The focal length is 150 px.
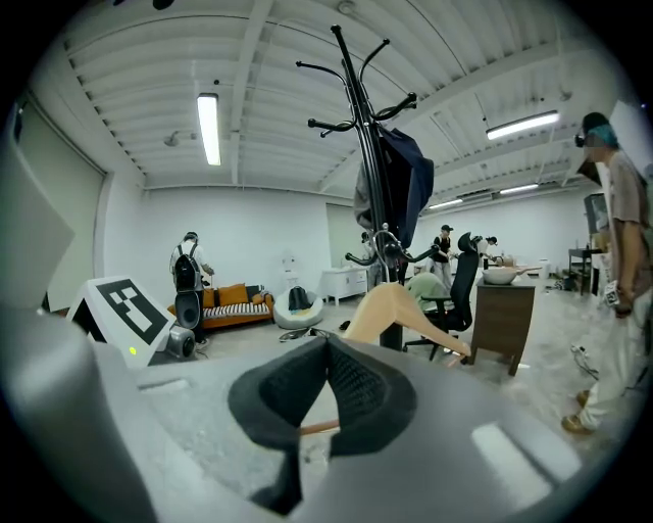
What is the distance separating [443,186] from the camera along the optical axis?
3610mm

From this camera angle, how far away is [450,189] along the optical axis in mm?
3721

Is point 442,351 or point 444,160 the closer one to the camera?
point 442,351

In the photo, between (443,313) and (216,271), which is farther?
(216,271)

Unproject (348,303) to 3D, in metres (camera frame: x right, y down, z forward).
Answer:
(0.506, 1.038, 3.559)

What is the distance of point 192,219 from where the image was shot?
2.357 metres

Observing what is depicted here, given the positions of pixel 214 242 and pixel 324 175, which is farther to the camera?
pixel 324 175

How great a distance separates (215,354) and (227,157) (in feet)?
9.802

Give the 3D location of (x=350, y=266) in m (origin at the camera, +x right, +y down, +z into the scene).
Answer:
(0.583, 0.151, 3.804)

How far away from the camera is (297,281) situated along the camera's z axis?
120.69 inches

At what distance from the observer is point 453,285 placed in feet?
4.414

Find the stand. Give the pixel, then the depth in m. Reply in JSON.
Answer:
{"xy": [373, 185], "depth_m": 0.303}

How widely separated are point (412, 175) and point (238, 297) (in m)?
3.040

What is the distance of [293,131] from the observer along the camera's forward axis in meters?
1.851

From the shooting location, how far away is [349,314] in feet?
9.508

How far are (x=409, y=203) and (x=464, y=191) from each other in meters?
5.365

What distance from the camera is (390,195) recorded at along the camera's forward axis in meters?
0.284

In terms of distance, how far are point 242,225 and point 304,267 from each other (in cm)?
158.0

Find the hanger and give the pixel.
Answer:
[408, 311]
